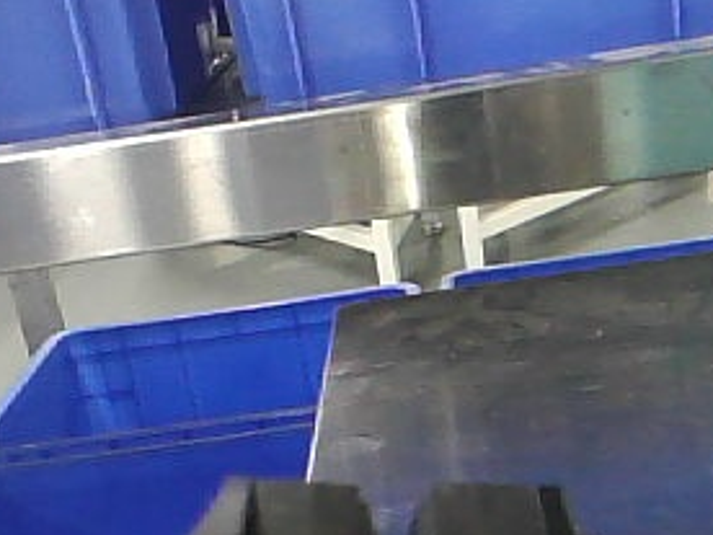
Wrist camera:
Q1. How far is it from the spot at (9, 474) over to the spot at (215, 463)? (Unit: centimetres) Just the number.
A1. 17.7

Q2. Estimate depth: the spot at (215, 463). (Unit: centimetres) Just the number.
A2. 112.8

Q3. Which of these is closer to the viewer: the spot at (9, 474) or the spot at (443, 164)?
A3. spot at (443, 164)

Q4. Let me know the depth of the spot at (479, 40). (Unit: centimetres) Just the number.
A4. 67.8

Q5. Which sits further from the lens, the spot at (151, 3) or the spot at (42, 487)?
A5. spot at (42, 487)

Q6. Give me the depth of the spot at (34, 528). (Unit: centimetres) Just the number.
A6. 111.7

